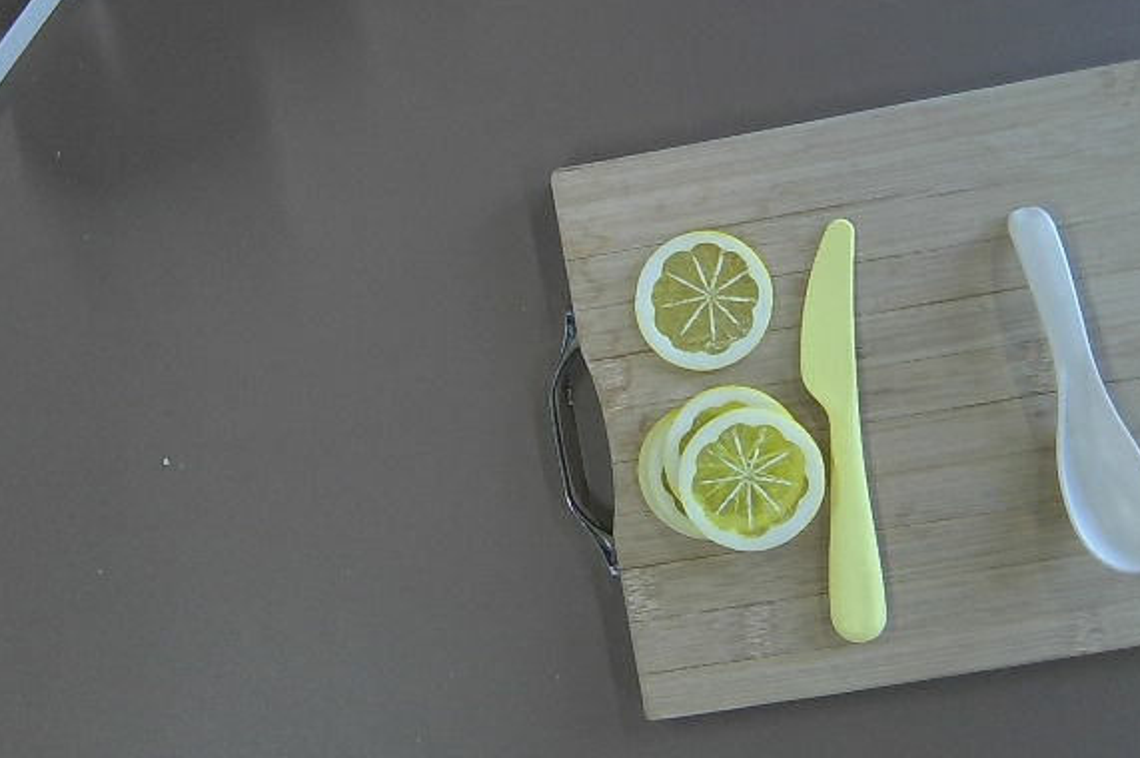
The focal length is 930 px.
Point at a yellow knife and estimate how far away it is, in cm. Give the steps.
Pixel: (827, 360)
Edges: (822, 239), (856, 641)
Size in pixels = √((856 − 822)² + (641 − 239)²) = 403 px
Real size ≈ 16.5 cm
Depth = focal length × real size / size in pixels = 930 × 16.5 / 403 = 38.1 cm
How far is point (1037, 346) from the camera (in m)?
0.386
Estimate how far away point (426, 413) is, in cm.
41.5
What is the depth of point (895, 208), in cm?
39.3
